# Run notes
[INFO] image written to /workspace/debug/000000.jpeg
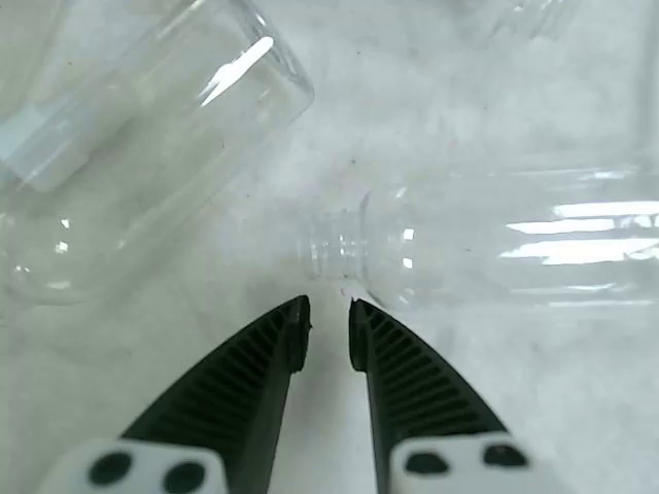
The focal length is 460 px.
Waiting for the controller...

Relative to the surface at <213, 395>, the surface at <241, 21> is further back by 7 cm.
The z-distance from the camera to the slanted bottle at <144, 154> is 16 cm.
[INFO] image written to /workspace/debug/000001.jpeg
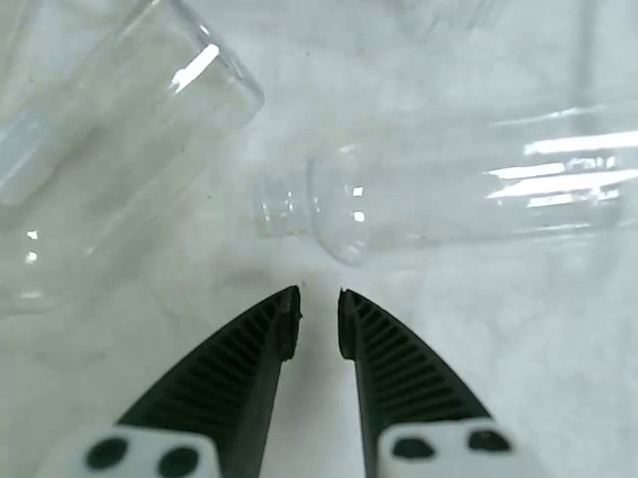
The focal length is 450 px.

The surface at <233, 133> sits 17 cm from the camera.
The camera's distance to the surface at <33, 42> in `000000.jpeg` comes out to 17 cm.
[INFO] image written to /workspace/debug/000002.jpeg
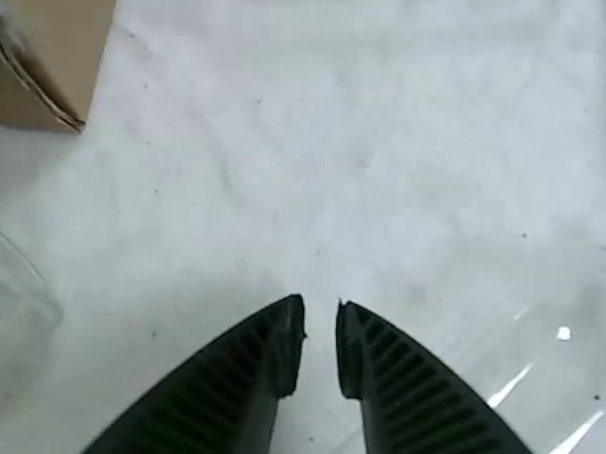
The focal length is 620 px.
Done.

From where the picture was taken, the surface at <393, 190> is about 19 cm away.
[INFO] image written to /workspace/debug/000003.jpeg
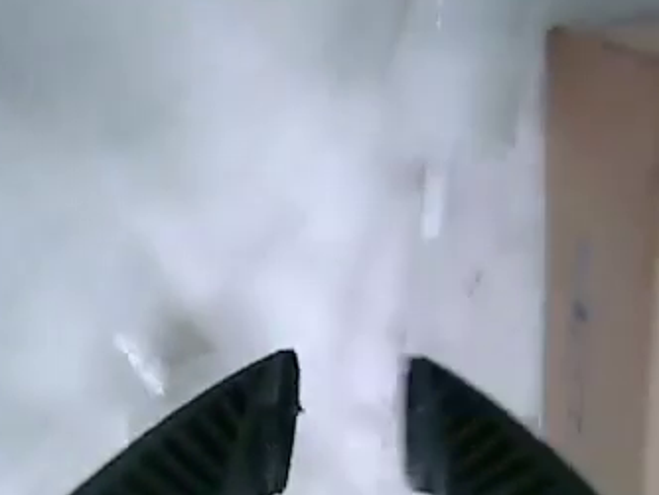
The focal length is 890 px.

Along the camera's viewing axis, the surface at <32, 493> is 18 cm out.
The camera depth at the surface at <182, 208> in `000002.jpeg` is 18 cm.
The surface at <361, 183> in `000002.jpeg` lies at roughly 19 cm from the camera.
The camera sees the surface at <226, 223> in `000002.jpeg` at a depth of 18 cm.
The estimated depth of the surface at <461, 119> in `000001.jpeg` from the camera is 16 cm.
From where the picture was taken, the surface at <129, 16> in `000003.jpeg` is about 16 cm away.
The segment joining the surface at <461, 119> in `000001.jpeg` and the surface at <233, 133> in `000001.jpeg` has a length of 8 cm.
